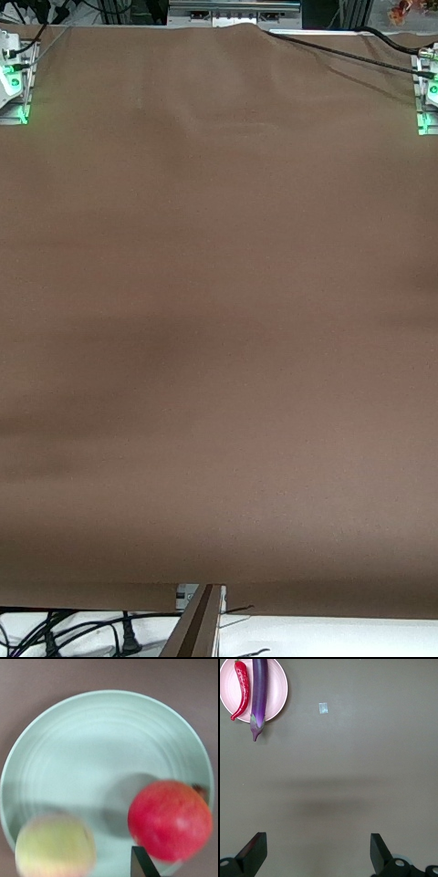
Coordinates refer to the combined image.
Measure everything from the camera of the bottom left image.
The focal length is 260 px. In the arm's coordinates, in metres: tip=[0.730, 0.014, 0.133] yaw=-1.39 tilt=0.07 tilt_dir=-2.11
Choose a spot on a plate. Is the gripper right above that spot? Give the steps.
Plate: pixel (107, 744)
Where the gripper would land: (58, 792)
Offset right in the picture ≈ 0.055 m
Offset up in the picture ≈ 0.053 m
Picture right, in the arm's axes = (cos(yaw), sin(yaw)) = (cos(-1.39), sin(-1.39)) = (0.180, -0.984)
Picture up, in the arm's axes = (-sin(yaw), cos(yaw)) = (0.984, 0.180)
Move = offset right × picture right + offset up × picture up = 0.055 × (0.180, -0.984) + 0.053 × (0.984, 0.180) = (0.062, -0.045) m
Target = tip + move = (0.730, 0.014) + (0.062, -0.045) = (0.792, -0.031) m
Length of the move = √(0.062² + (-0.045)²) = 0.077 m
Lined up (within 0.02 m)? 0.077 ≥ 0.02, so no
